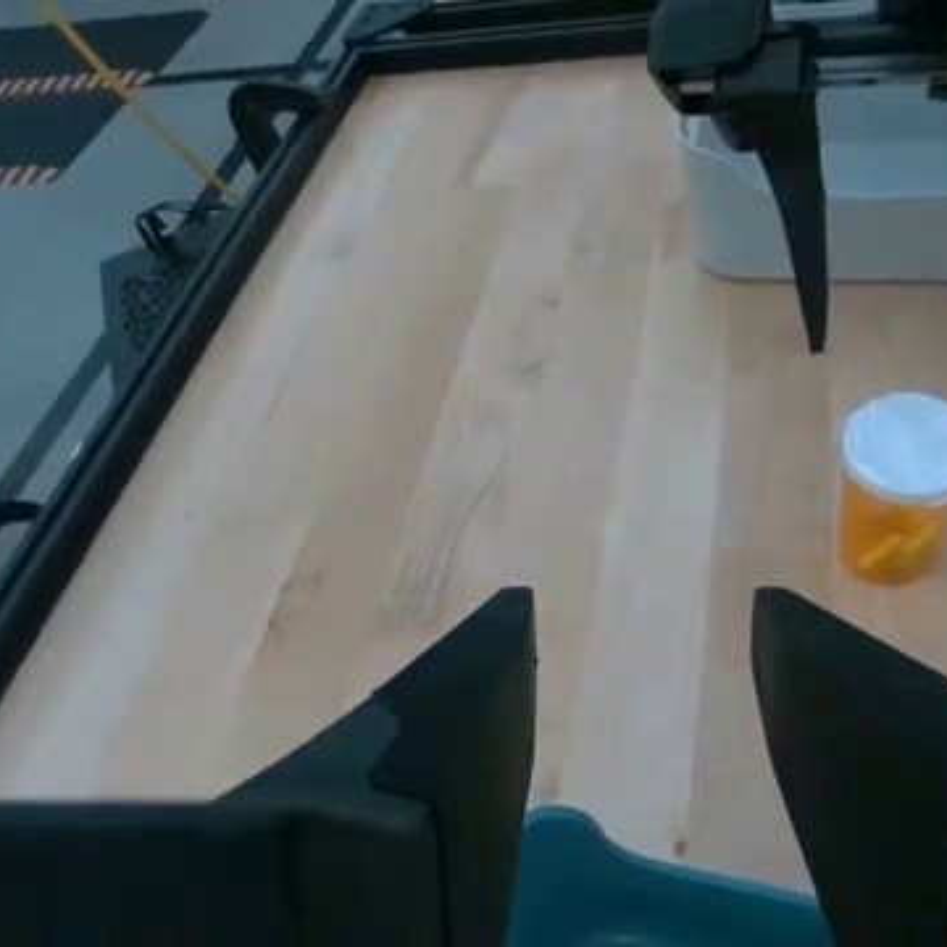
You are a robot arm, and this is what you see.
### Suppose a fan blew on the white-capped amber bottle seen at <911, 445> from the side that faces away from the centre of the picture. Which way would it get pushed, right or left?
left

### If this photo were cut into a left photo and a right photo, which one, left or right, would the white-capped amber bottle seen at <911, 445> mostly be missing from?
left

